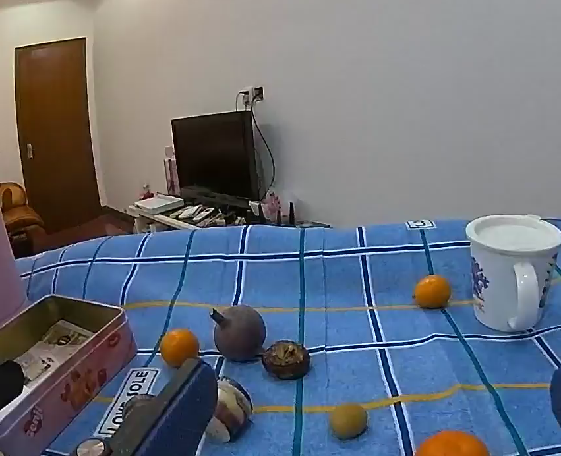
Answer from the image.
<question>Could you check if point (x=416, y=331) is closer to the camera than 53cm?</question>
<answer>yes</answer>
